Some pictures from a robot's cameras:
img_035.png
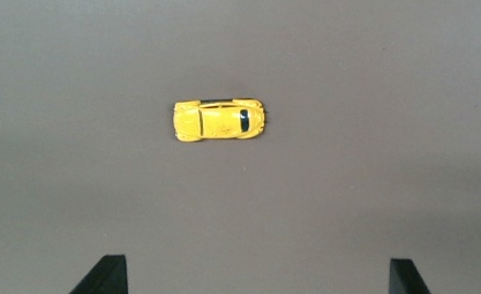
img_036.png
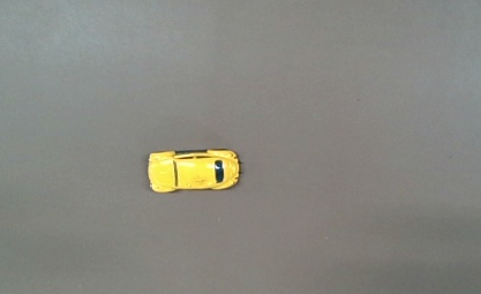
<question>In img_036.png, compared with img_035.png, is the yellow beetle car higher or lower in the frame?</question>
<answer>Lower</answer>
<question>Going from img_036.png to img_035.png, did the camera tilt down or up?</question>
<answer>Down</answer>
